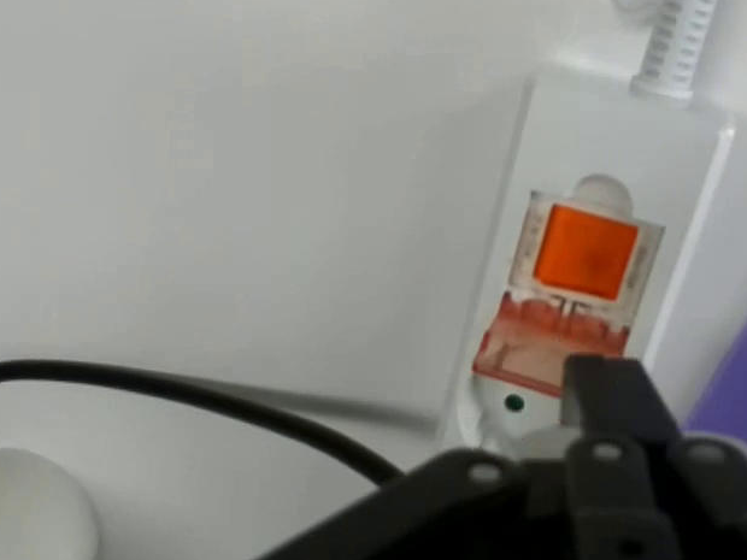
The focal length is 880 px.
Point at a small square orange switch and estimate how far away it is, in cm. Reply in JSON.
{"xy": [586, 242], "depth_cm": 21.6}
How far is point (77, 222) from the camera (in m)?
0.290
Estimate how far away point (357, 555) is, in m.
0.102
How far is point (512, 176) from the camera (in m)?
0.217
